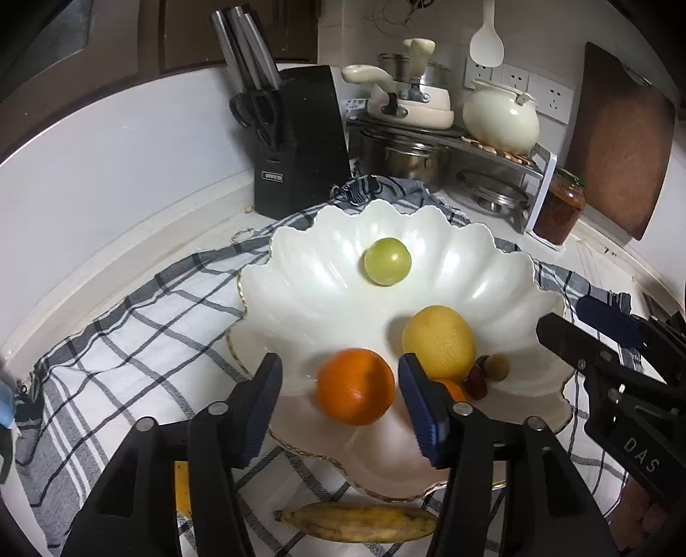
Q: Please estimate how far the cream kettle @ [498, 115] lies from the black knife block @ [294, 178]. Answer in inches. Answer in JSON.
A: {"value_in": 14.6}
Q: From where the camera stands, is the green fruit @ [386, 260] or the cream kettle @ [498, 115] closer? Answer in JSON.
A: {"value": "green fruit"}
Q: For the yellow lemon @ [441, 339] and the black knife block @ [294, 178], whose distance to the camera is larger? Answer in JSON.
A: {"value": "black knife block"}
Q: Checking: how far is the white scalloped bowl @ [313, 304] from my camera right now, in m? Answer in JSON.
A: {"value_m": 0.249}
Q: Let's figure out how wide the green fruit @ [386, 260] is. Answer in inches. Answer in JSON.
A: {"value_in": 1.9}
